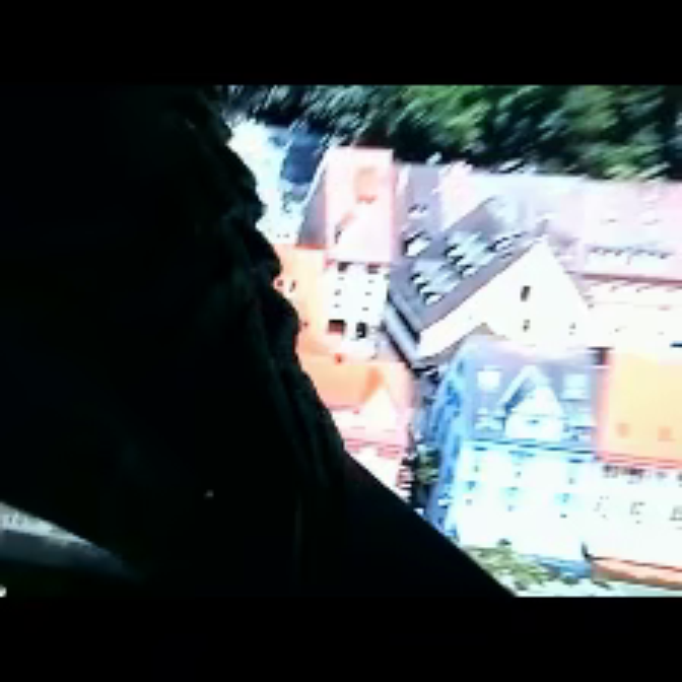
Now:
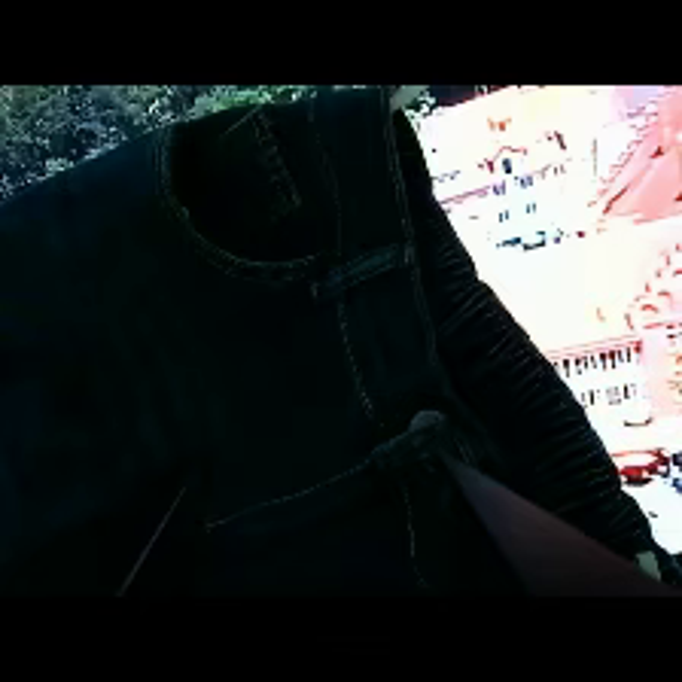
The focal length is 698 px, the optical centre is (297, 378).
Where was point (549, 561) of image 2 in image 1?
on the gripper
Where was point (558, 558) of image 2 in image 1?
on the gripper
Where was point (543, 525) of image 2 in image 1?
on the gripper
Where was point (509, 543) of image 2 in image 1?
on the gripper
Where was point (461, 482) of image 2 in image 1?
on the gripper
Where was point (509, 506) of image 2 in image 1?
on the gripper
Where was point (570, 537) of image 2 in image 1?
on the gripper
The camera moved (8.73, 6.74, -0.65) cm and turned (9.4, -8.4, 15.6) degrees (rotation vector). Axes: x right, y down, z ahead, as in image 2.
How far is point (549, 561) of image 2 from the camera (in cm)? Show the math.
Same point in image 1: it moves with the camera, so can't triangulate
Depth by eye ≈ 11.3 cm
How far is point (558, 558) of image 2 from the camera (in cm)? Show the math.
Same point in image 1: it moves with the camera, so can't triangulate
Depth by eye ≈ 11.3 cm
